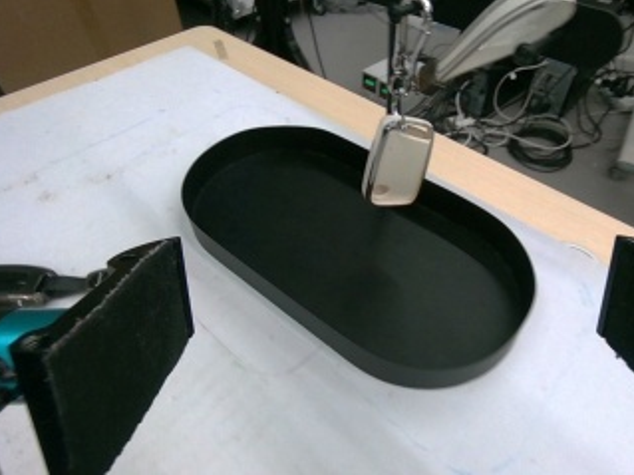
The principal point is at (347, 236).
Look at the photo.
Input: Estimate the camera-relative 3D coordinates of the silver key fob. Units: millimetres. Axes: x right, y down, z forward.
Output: 34, -56, 269
